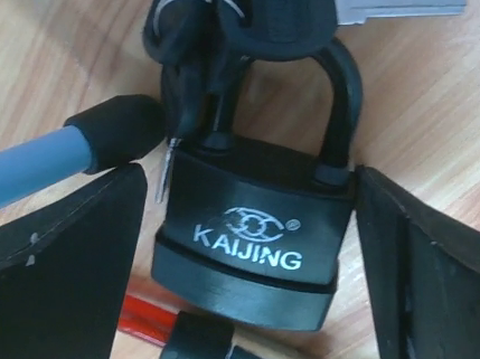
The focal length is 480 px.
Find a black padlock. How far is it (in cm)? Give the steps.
Location: (248, 237)
Edge pixels: (175, 156), (353, 194)
Size in pixels = sqrt((353 - 175)**2 + (194 - 156)**2) = 182 px
True size ~ 5.0 cm
Depth = focal length * true size / size in pixels = 480 * 5.0 / 182 = 13.2 cm
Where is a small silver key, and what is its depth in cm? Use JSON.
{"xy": [364, 2], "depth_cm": 12.1}
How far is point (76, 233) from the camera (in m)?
0.10
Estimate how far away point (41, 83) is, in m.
0.15
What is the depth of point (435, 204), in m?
0.15
